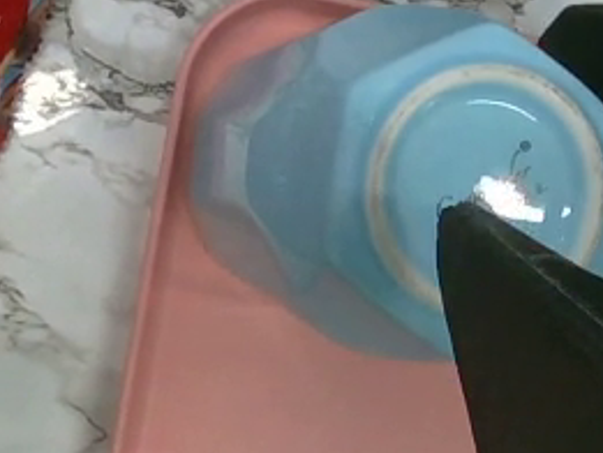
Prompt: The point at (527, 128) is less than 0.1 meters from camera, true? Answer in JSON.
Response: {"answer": false}

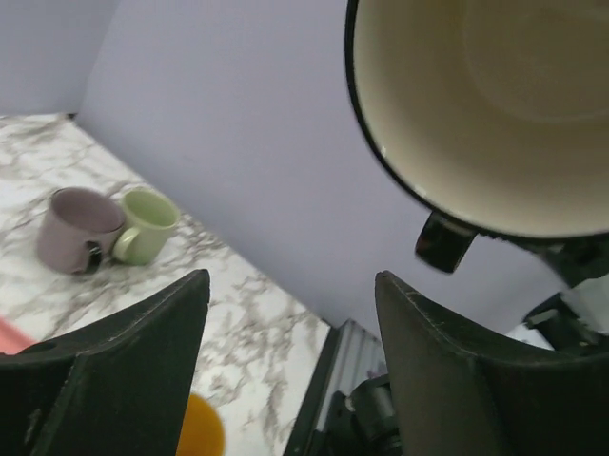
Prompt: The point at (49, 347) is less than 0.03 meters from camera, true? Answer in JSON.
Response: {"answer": false}

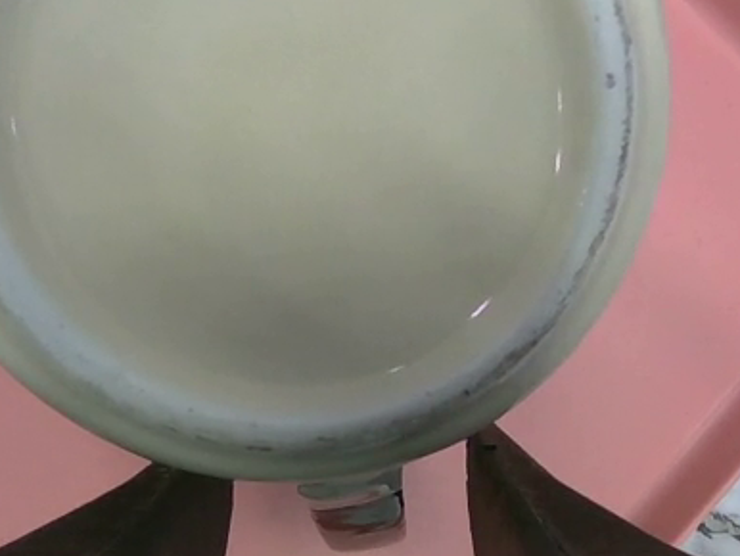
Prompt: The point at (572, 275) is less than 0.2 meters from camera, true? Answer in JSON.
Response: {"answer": true}

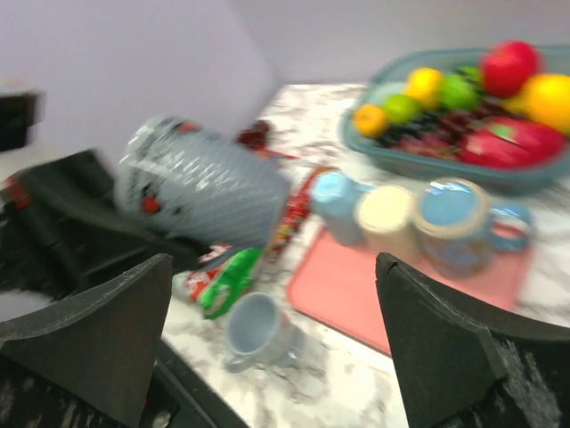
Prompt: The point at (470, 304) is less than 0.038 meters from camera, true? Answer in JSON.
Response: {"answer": false}

